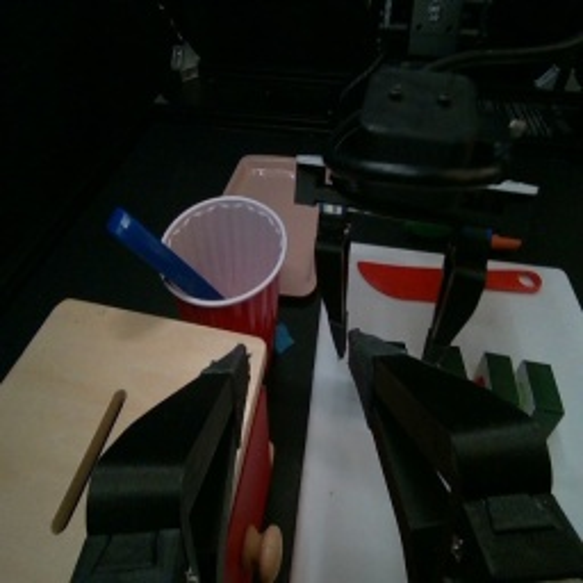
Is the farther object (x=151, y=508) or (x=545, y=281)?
(x=545, y=281)

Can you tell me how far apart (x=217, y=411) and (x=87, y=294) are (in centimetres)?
34.4

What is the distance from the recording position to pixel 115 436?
17.1cm

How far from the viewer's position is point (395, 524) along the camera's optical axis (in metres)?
0.24

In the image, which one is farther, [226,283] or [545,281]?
[545,281]

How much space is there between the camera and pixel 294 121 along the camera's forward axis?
0.57 metres

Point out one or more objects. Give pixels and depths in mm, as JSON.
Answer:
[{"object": "red knife", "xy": [408, 281], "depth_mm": 369}, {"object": "red cup", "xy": [228, 251], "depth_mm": 301}, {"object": "wooden box", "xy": [115, 422], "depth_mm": 176}, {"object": "blue knife", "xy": [155, 247], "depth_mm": 201}]

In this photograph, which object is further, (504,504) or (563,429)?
(563,429)

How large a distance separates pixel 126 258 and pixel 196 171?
0.16m

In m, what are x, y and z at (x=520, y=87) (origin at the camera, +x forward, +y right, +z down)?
(0.635, 0.415, -0.282)

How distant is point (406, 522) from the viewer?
100 millimetres

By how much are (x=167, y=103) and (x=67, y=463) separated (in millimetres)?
552

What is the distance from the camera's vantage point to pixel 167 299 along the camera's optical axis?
1.207ft

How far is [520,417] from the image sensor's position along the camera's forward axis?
76mm

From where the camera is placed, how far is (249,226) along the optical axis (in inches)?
11.35

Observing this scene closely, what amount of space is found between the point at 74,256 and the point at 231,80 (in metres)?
0.43

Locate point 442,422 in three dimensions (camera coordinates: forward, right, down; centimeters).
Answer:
(7.7, 3.3, 2.1)

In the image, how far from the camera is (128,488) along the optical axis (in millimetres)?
69
